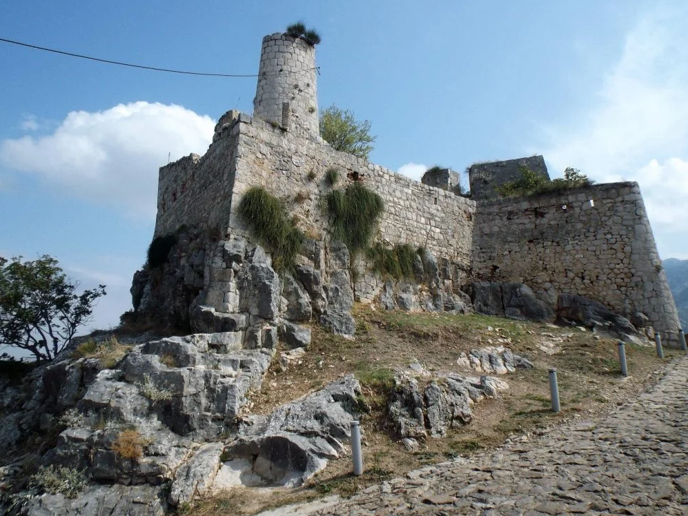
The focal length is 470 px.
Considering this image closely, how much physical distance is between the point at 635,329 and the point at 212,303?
13.2m

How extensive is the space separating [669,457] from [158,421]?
7.53 meters

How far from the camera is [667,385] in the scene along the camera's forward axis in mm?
9907

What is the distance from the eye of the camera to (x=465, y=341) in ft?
39.5

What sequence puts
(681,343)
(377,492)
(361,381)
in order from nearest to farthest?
(377,492), (361,381), (681,343)

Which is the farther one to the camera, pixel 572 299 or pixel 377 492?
pixel 572 299

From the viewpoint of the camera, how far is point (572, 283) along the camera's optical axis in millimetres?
16478

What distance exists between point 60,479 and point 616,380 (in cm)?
1082

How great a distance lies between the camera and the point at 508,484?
18.9ft

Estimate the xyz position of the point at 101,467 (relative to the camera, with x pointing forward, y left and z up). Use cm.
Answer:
(716, 370, -320)

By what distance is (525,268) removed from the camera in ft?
56.1

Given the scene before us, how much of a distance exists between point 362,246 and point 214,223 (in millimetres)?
4317

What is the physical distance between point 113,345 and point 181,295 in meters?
2.02

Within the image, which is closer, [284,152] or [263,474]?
[263,474]

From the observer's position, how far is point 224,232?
11.3 metres

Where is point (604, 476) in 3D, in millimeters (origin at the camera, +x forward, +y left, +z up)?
(5669, -3113, -2614)

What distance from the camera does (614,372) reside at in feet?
36.0

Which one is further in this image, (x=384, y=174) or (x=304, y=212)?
(x=384, y=174)

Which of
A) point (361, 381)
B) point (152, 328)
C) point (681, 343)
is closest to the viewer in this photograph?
point (361, 381)

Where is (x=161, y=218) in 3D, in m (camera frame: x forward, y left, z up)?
(16.60, 6.48, 1.41)

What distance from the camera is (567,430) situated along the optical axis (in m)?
7.65

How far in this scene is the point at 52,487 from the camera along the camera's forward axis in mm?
6951

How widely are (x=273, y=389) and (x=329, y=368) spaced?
127 cm
